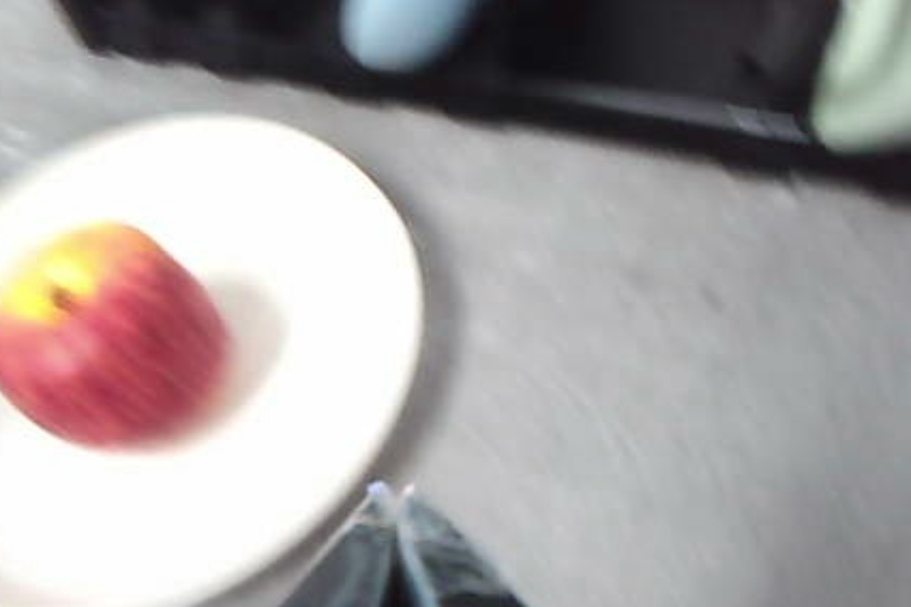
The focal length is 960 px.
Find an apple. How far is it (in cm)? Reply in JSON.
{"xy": [101, 335], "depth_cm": 28.3}
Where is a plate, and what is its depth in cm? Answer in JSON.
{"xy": [33, 530], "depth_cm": 31.7}
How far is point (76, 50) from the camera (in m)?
0.467
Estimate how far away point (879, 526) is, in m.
0.268
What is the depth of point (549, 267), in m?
0.339
